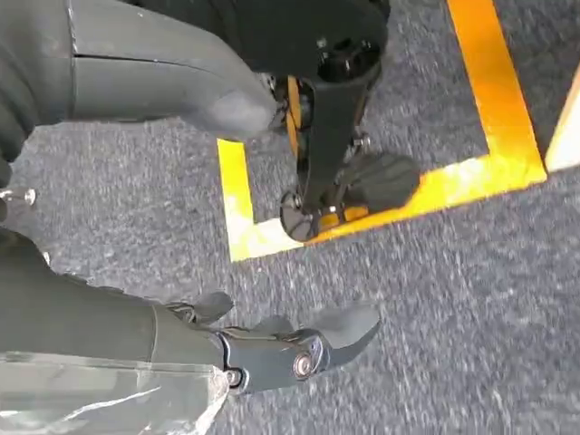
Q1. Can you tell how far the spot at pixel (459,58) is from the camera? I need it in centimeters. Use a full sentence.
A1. Measured from the camera, the spot at pixel (459,58) is 65.3 centimeters away.

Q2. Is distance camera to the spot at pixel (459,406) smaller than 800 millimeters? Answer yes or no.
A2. Yes

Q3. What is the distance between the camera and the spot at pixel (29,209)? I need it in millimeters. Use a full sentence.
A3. The z-distance from the camera to the spot at pixel (29,209) is 1111 millimeters.

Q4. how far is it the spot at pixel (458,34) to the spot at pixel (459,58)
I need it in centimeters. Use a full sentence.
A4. The actual distance between the spot at pixel (458,34) and the spot at pixel (459,58) is close to 4.3 centimeters.

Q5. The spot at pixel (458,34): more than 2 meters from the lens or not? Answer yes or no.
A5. No

